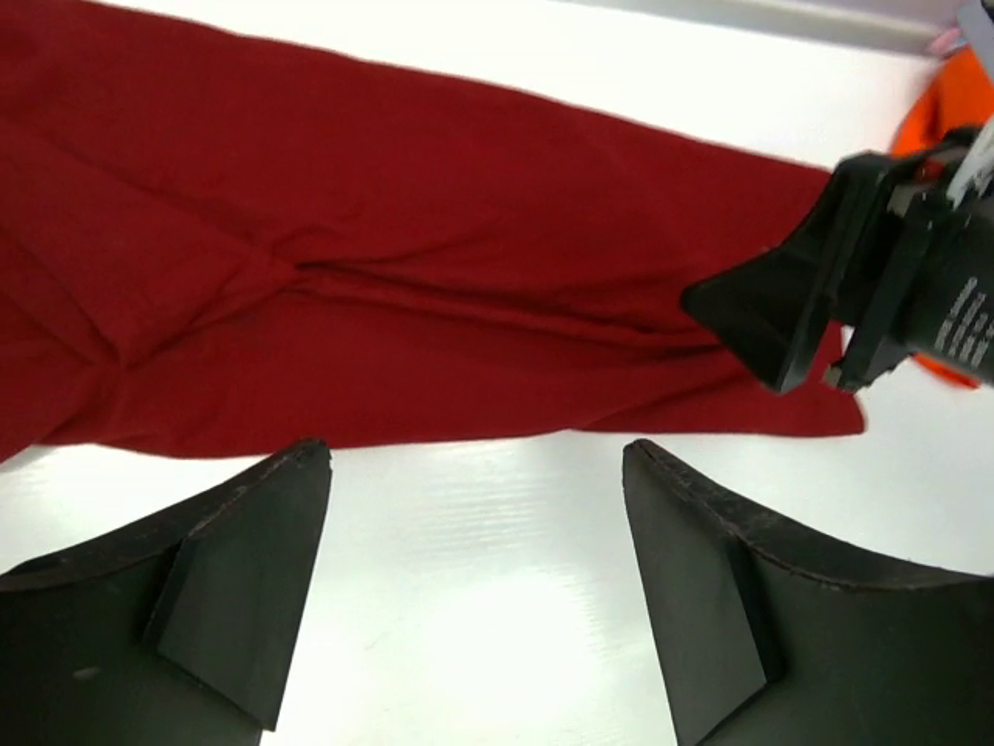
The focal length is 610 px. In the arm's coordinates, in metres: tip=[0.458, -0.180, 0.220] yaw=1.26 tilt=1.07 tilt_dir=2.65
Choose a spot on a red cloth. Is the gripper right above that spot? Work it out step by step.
Red cloth: pixel (271, 244)
Going straight down, the gripper lands at: (380, 463)
Offset right in the image ~ -0.064 m
Offset up in the image ~ 0.116 m
Image right, in the arm's axes = (cos(yaw), sin(yaw)) = (cos(1.26), sin(1.26)) = (0.306, 0.952)
Image up, in the arm's axes = (-sin(yaw), cos(yaw)) = (-0.952, 0.306)
Move = offset right * image right + offset up * image up = -0.064 * (0.306, 0.952) + 0.116 * (-0.952, 0.306) = (-0.130, -0.025) m
Goal = tip + move = (0.458, -0.180) + (-0.130, -0.025) = (0.328, -0.205) m
Length of the move = sqrt((-0.130)**2 + (-0.025)**2) = 0.132 m
Lined up (within 0.02 m)? 0.132 >= 0.02, so no
